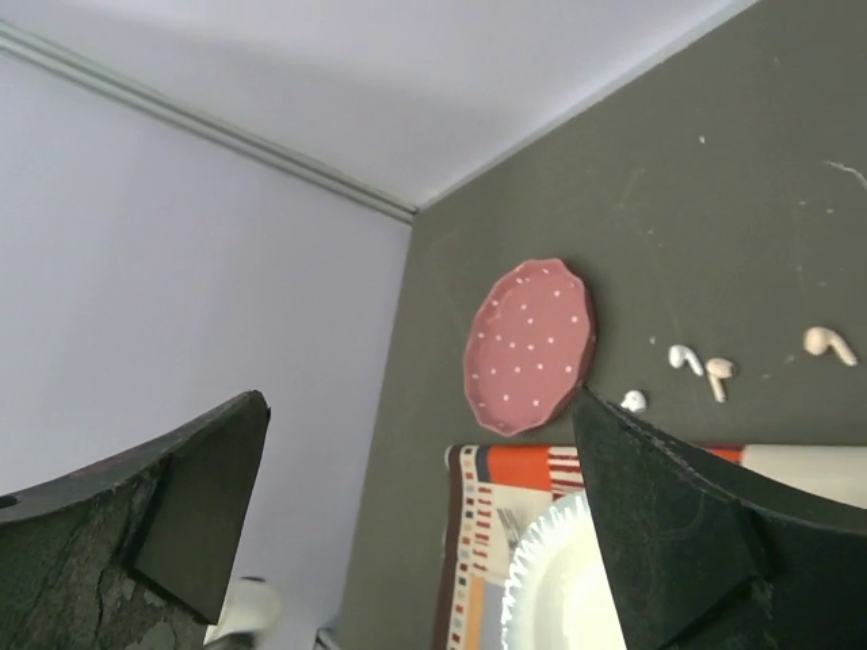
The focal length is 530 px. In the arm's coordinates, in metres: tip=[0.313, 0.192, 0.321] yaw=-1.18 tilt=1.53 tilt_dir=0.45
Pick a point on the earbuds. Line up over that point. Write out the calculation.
Earbuds: at (683, 356)
Where the gripper would land: right of the picture
Offset right in the picture: about -0.069 m
Offset up in the picture: about 0.158 m
Picture right, in the arm's axes = (cos(yaw), sin(yaw)) = (cos(-1.18), sin(-1.18)) = (0.381, -0.925)
Picture up, in the arm's axes = (-sin(yaw), cos(yaw)) = (0.925, 0.381)
Move = offset right * picture right + offset up * picture up = -0.069 * (0.381, -0.925) + 0.158 * (0.925, 0.381) = (0.120, 0.124) m
New position = tip + move = (0.313, 0.192) + (0.120, 0.124) = (0.433, 0.316) m
Distance to move = sqrt(0.120^2 + 0.124^2) = 0.173 m
Already lined up (within 0.02 m)? 0.173 >= 0.02, so no
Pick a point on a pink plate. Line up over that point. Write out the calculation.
Pink plate: at (533, 339)
Where the gripper would land: right of the picture
Offset right in the picture: about -0.220 m
Offset up in the picture: about 0.259 m
Picture right, in the arm's axes = (cos(yaw), sin(yaw)) = (cos(-1.18), sin(-1.18)) = (0.381, -0.925)
Picture up, in the arm's axes = (-sin(yaw), cos(yaw)) = (0.925, 0.381)
Move = offset right * picture right + offset up * picture up = -0.220 * (0.381, -0.925) + 0.259 * (0.925, 0.381) = (0.156, 0.302) m
New position = tip + move = (0.313, 0.192) + (0.156, 0.302) = (0.469, 0.494) m
Distance to move = sqrt(0.156^2 + 0.302^2) = 0.340 m
Already lined up (within 0.02 m)? 0.340 >= 0.02, so no
